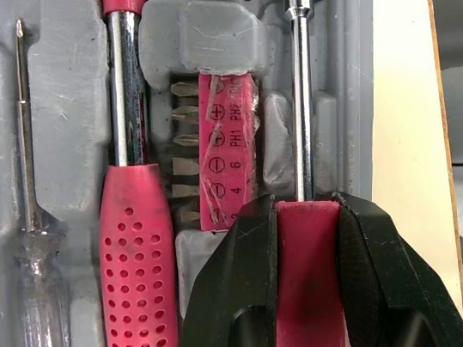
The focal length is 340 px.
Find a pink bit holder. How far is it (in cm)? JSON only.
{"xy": [228, 144], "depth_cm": 9.9}
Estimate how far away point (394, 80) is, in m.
0.126
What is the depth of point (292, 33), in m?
0.103
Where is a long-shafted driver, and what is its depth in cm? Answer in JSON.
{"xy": [299, 102], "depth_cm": 10.2}
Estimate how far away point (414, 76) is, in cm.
12.9
